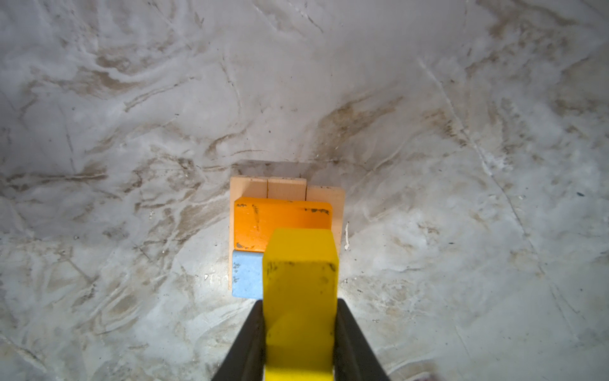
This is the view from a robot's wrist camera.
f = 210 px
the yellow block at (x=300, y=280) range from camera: 7.9 cm
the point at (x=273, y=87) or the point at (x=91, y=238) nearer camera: the point at (x=273, y=87)
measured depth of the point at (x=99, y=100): 14.8 cm
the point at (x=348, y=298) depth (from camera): 16.3 cm
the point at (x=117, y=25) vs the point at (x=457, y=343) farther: the point at (x=457, y=343)
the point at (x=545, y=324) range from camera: 15.9 cm
